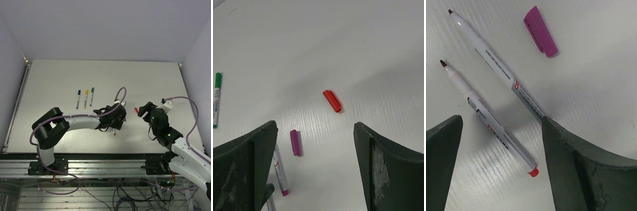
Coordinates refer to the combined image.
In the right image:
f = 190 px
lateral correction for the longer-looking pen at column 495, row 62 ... left
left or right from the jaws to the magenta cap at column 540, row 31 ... right
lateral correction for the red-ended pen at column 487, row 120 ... left
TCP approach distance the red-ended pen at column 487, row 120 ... 12 millimeters
